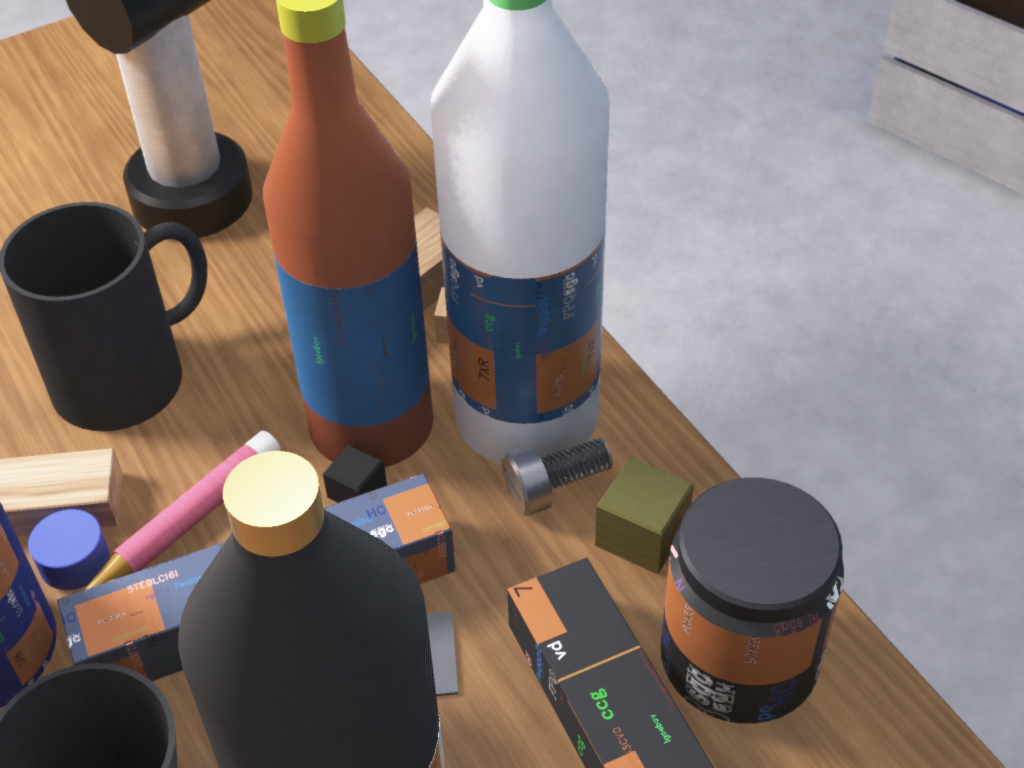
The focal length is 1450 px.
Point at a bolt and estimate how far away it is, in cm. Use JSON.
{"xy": [550, 472], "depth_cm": 82.2}
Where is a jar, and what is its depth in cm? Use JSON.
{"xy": [750, 599], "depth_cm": 66.5}
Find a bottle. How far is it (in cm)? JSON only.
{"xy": [346, 252], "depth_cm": 72.8}
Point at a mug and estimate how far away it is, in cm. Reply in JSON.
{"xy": [105, 329], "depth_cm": 82.2}
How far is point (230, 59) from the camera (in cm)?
113.2
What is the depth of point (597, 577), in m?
0.760
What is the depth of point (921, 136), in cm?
224.1
